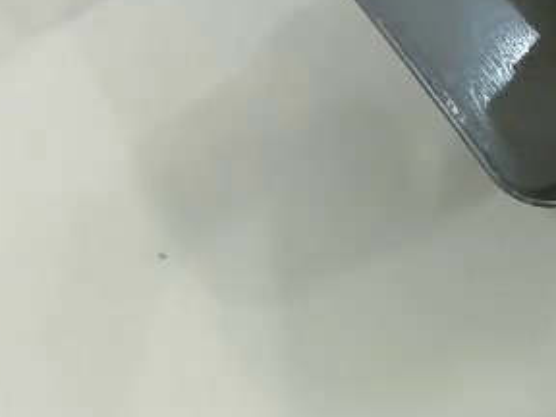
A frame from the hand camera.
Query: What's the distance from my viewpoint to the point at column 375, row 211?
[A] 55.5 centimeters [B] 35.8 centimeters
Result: [A] 55.5 centimeters
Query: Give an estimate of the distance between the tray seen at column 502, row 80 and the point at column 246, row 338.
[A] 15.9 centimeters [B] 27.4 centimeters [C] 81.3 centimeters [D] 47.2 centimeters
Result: [B] 27.4 centimeters
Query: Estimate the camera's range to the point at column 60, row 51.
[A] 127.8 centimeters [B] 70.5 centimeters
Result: [B] 70.5 centimeters
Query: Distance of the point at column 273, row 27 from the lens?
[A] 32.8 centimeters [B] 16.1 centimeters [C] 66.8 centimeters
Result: [C] 66.8 centimeters
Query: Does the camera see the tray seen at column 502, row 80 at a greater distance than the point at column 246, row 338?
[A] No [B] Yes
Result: [A] No
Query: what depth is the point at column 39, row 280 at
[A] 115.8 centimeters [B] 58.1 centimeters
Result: [B] 58.1 centimeters
